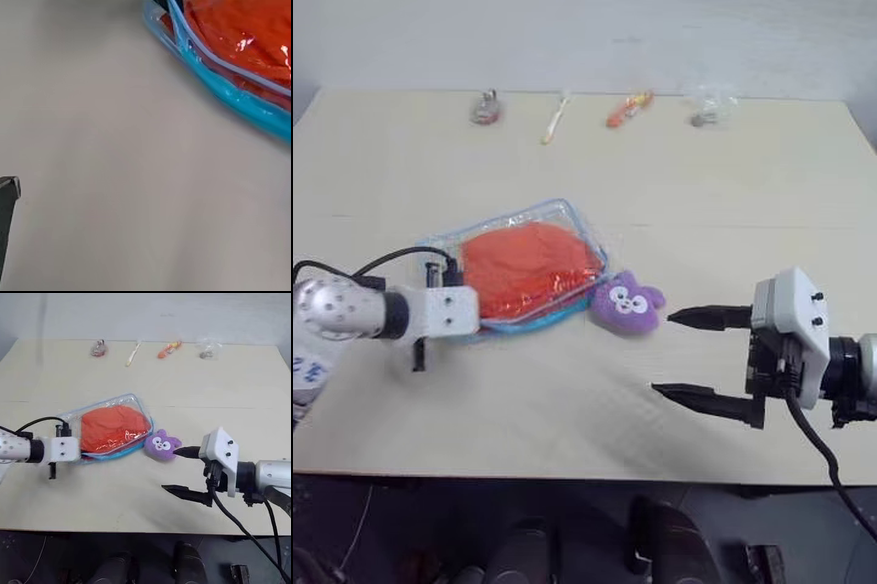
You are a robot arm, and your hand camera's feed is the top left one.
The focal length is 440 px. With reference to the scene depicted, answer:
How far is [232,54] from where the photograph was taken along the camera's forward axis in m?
0.29

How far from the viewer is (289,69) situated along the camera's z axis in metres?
0.27

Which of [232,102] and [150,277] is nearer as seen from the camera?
[150,277]

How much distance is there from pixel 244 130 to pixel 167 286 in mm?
110

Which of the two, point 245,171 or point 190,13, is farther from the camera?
point 190,13

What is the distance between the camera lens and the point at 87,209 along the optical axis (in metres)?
0.24

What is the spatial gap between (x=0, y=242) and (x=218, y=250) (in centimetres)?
15.6

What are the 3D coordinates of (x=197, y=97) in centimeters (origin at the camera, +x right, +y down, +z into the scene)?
(3.5, -3.2, 29.1)

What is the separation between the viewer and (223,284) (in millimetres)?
215

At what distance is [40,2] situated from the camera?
0.36 meters

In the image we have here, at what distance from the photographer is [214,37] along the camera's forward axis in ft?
0.98

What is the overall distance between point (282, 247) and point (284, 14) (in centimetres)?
15.9

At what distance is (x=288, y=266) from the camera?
0.22 m

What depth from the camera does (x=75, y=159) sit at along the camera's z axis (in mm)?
266

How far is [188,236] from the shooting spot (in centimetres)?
23.2

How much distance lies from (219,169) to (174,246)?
0.183 ft

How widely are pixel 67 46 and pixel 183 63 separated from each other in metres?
0.09

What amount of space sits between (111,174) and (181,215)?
0.159ft

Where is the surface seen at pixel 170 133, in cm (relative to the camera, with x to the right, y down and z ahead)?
(1.5, -0.7, 27.4)

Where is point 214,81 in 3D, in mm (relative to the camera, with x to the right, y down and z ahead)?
(44, -42, 281)
